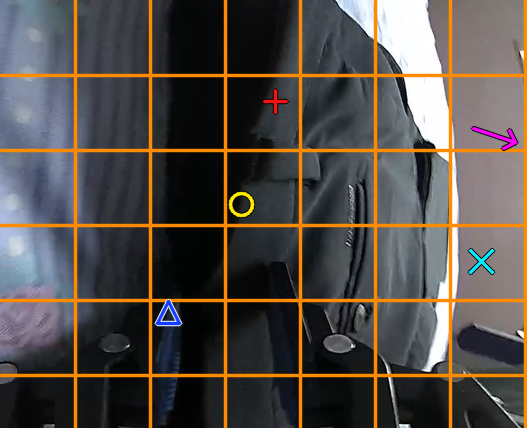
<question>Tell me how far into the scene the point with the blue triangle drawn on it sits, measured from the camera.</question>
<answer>9.0 centimeters.</answer>
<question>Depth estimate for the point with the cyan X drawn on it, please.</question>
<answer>159.8 centimeters.</answer>
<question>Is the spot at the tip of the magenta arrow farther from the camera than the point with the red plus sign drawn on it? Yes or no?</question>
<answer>Yes.</answer>
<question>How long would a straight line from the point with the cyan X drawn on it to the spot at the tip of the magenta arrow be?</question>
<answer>59.7 centimeters.</answer>
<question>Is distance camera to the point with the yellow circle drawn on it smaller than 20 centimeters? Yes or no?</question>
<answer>Yes.</answer>
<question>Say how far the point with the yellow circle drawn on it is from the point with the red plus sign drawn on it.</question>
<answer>2.9 centimeters.</answer>
